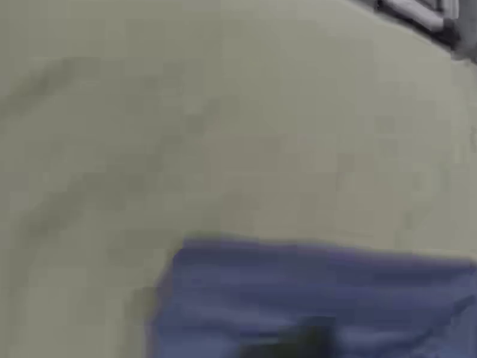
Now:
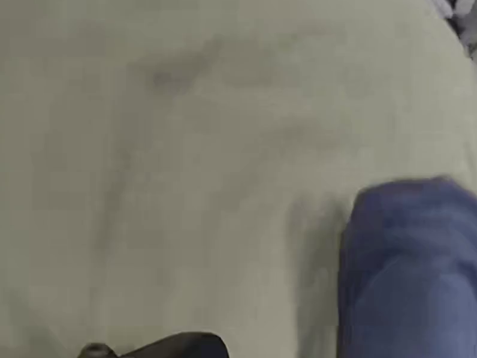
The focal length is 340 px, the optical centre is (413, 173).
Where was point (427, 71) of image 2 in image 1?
[378, 102]
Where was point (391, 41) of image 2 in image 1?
[318, 92]
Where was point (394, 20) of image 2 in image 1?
[327, 67]
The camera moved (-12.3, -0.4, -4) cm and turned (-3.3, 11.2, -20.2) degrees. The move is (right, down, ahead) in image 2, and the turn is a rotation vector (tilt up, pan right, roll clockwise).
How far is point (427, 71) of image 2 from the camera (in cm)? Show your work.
Same point in image 1: (378, 102)
Lens distortion: small
With the camera's turn undone = (378, 102) rotated by (3.3, -11.2, 20.2) degrees = (341, 59)
Shift in x = 341 − 427 = -86 px
Pixels from centre = 341 − 413 = -72 px
Depth = (focal length × move right − pixels from centre × move ahead) / shift = (340 × (-12.3) − (-72) × (-4)) / (-86) = (-4182 − 288) / (-86) = -4470 / (-86) = 52.0 cm
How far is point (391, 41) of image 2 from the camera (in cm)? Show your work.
Same point in image 1: (318, 92)
Lens distortion: too large to triangulate
Depth ≈ 42.3 cm
